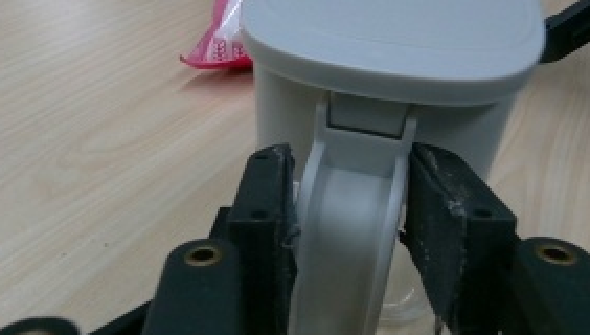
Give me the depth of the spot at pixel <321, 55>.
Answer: roughly 8.4 centimeters
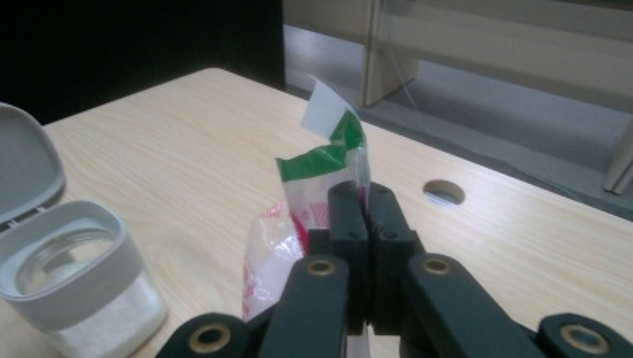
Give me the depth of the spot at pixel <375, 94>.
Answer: roughly 188.2 centimeters
